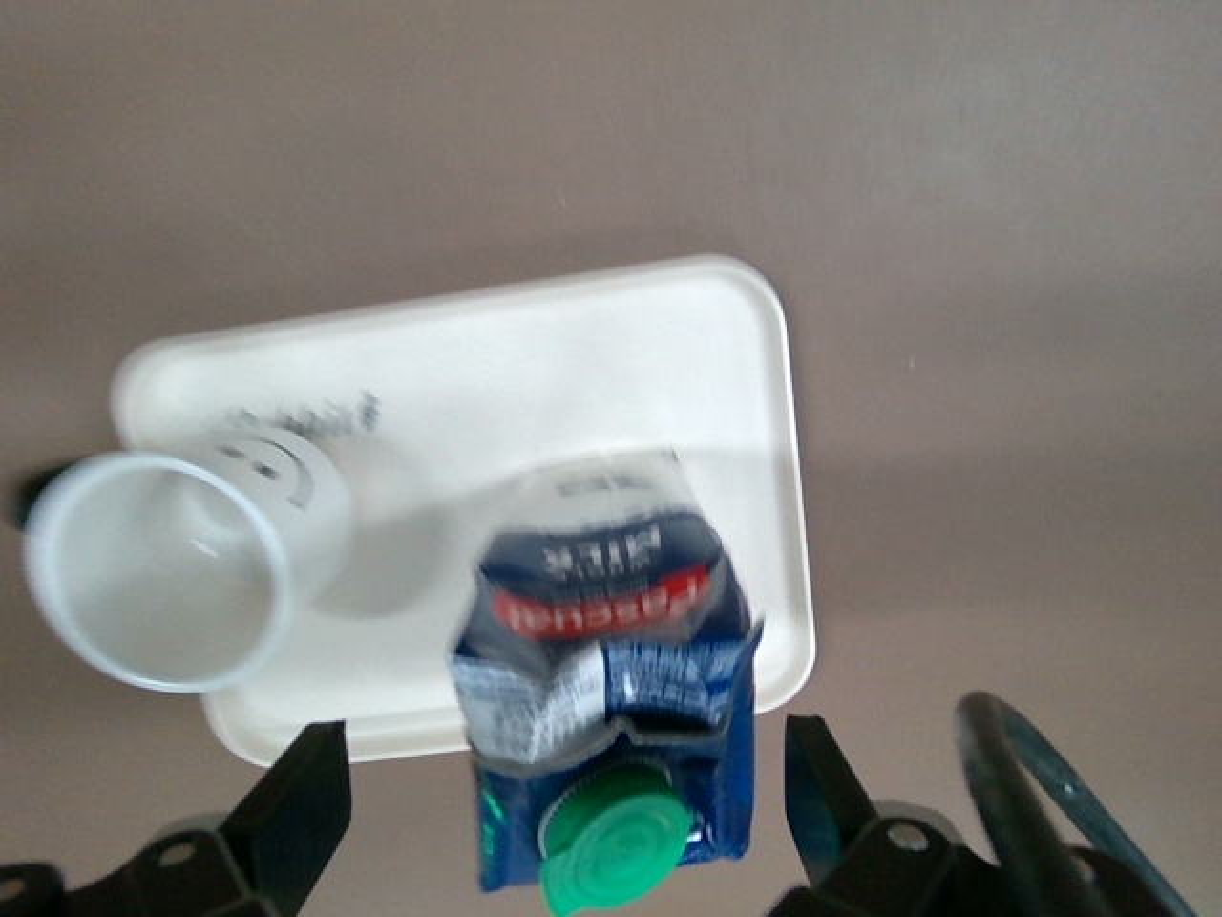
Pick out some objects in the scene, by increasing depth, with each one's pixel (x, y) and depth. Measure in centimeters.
blue milk carton: [602, 656]; 16.9 cm
white mug: [186, 568]; 31.7 cm
white tray: [428, 407]; 33.6 cm

